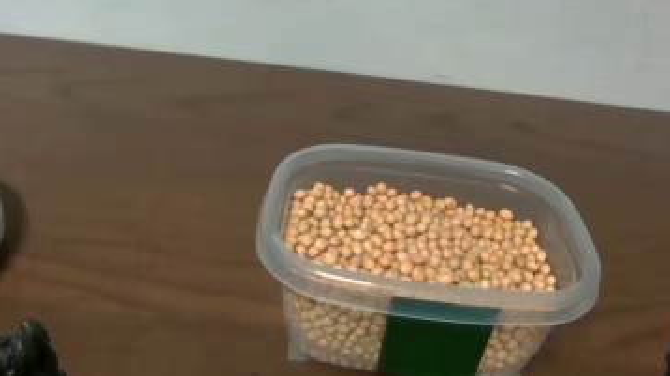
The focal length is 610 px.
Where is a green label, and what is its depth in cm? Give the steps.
Pixel: (433, 348)
Endpoints: (385, 331), (482, 353)
Apparent size = sqrt((482 - 385)^2 + (353 - 331)^2) = 99 px
True size: about 4.6 cm
Depth = focal length * true size / apparent size = 610 * 4.6 / 99 = 28.3 cm
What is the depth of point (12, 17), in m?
0.591
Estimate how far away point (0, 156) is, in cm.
42.9
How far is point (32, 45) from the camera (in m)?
0.594
